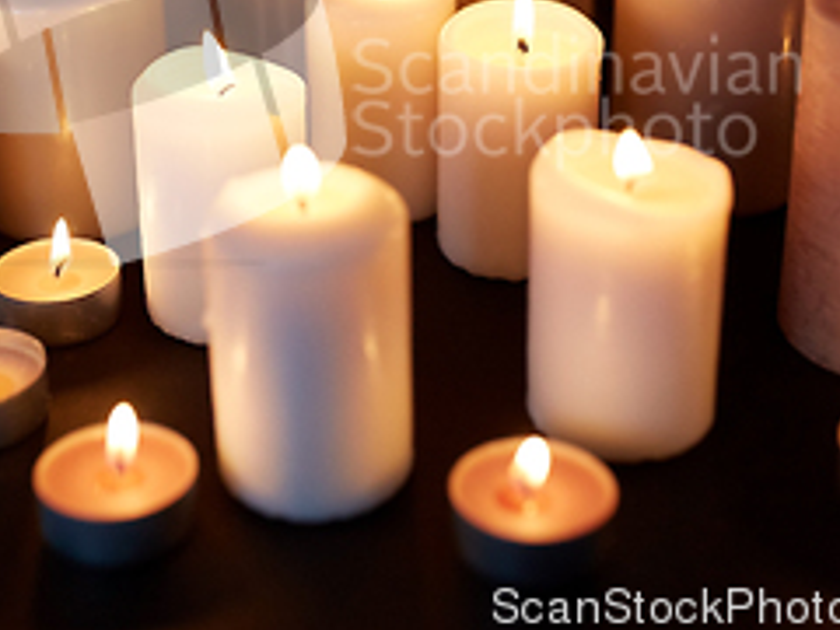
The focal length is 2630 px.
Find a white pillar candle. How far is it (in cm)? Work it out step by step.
Position in the image: (309, 341)
Edge pixels: (306, 148), (316, 519)
Span in the image = sqrt((316 - 306)**2 + (519 - 148)**2) = 371 px
Actual span ~ 8.7 cm
Depth = focal length * actual span / span in the image = 2630 * 8.7 / 371 = 61.7 cm
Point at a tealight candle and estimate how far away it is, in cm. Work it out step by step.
Position in the image: (530, 509)
Edge pixels: (453, 509), (617, 505)
Span in the image = sqrt((617 - 453)**2 + (509 - 505)**2) = 164 px
Actual span ~ 3.8 cm
Depth = focal length * actual span / span in the image = 2630 * 3.8 / 164 = 60.9 cm
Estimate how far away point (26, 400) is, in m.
0.654
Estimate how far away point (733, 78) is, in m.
0.736
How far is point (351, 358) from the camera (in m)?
0.613
